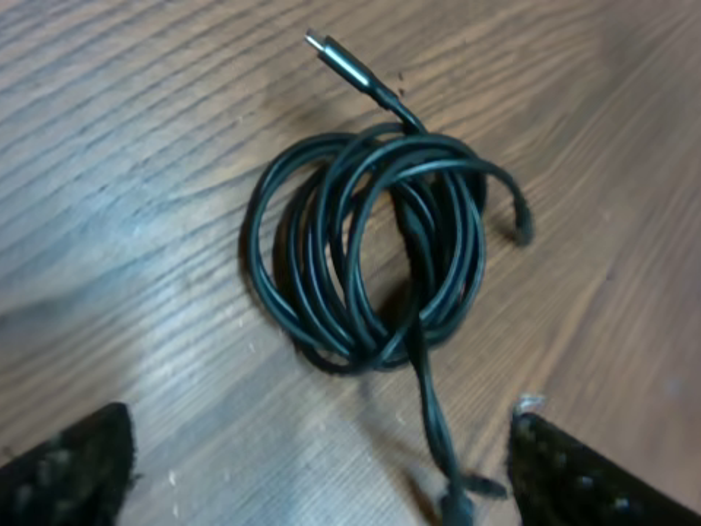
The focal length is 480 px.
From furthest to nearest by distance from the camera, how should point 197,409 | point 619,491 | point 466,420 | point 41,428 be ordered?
point 466,420, point 197,409, point 41,428, point 619,491

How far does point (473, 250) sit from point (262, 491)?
0.130 meters

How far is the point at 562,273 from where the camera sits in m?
0.279

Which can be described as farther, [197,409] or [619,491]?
[197,409]

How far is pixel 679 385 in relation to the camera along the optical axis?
1.055 feet

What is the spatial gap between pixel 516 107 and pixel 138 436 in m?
0.255

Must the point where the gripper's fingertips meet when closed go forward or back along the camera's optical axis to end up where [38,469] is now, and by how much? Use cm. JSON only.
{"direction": "back", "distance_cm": 3.2}

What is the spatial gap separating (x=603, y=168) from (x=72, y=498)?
1.086ft

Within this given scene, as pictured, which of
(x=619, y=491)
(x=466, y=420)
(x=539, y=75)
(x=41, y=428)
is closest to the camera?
(x=619, y=491)

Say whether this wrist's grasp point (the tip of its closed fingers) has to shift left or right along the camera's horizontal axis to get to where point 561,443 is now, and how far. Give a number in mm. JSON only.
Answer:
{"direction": "right", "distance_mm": 40}

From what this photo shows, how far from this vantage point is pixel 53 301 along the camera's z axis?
153 millimetres

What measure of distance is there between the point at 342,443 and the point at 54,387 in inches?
4.36

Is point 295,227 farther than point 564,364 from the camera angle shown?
No

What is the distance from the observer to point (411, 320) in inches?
7.39

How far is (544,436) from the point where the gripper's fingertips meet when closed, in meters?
0.041

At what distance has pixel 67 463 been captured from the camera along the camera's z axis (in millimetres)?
70

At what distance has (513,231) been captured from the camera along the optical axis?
0.262 m

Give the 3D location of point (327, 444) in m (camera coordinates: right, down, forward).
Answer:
(-0.010, 0.075, 0.195)

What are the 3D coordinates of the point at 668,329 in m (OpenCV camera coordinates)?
(0.211, 0.044, 0.324)

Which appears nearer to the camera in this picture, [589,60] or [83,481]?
[83,481]

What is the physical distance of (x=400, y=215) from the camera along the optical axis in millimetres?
223

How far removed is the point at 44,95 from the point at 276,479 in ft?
0.539

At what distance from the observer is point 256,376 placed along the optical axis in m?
0.184

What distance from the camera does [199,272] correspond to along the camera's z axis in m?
0.178

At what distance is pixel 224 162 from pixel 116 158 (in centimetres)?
4.0

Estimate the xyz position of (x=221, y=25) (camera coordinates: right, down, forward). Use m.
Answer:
(-0.054, -0.099, 0.195)

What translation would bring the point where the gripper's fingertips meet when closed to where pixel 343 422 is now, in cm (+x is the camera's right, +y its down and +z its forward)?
(0.3, 3.3, 10.4)
